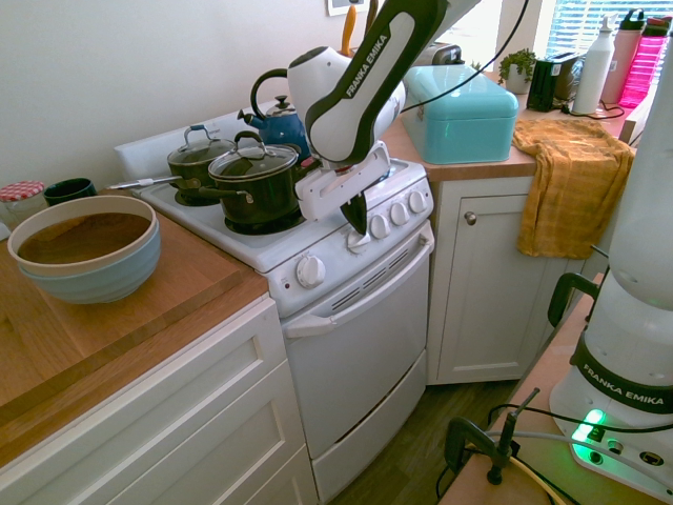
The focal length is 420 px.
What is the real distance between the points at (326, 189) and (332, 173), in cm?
3.1
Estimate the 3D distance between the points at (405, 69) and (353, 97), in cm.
7.0
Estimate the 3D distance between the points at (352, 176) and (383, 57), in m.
0.297
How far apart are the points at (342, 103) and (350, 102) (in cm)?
1.2
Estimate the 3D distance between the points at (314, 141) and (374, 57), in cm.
13.9
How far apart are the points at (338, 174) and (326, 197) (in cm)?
4.5
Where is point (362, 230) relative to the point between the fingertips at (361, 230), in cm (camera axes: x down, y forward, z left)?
0.1, -1.4, -0.1
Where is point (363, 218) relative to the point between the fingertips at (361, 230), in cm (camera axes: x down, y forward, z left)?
-2.4, -2.5, -0.3
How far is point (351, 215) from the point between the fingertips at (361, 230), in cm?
5.9
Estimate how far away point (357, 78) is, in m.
0.493
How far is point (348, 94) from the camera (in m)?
0.508
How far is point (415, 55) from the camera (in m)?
0.462
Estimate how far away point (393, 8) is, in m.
0.435
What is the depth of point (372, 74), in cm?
48.3
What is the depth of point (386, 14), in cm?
44.1
